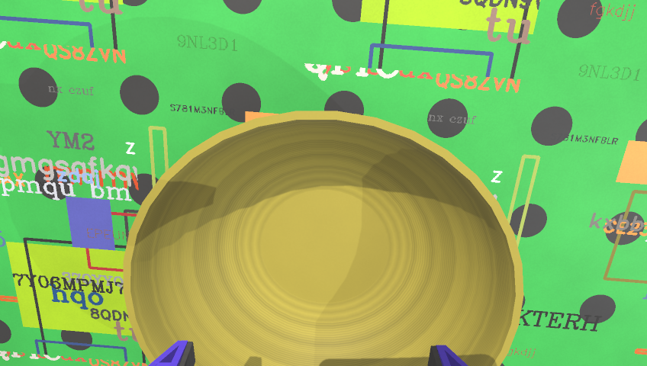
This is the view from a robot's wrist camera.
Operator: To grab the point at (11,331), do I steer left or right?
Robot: left
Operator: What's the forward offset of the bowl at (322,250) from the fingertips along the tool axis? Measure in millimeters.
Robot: 82
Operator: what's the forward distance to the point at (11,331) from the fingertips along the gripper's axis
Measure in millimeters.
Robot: 90
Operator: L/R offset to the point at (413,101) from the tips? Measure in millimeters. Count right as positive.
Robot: +45
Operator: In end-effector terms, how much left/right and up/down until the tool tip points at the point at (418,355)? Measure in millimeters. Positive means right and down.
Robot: [+50, +57]
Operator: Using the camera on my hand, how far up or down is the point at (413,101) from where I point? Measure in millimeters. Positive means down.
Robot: -59
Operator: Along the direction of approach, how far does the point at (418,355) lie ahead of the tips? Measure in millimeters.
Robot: 54
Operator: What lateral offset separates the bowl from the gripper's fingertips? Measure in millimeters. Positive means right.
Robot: +3
